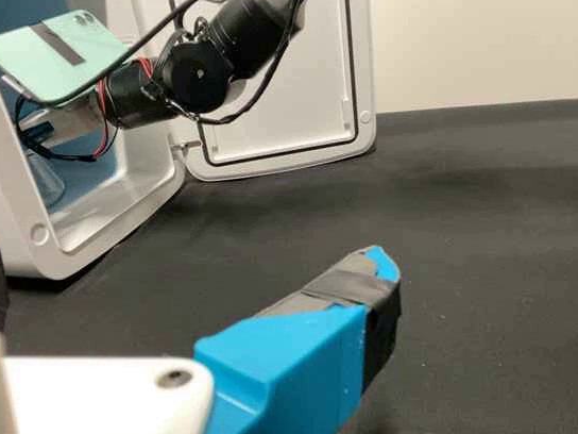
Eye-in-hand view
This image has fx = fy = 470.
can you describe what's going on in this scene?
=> a black robot arm with red and black wires is reaching into a white box-like unit whose door is swung open. a phone is resting on or attached to the arm, and the surface around it is covered in black. in the foreground there's a gripper finger wrapped in dark tape.
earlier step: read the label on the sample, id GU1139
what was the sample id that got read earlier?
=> the sample id was GU1139.
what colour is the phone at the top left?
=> it's a pale mint green.
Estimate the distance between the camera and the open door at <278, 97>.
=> Around 606 mm.
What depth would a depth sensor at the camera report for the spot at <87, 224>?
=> Around 495 mm.
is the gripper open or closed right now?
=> i can't tell for sure, since only one finger is clearly in view.
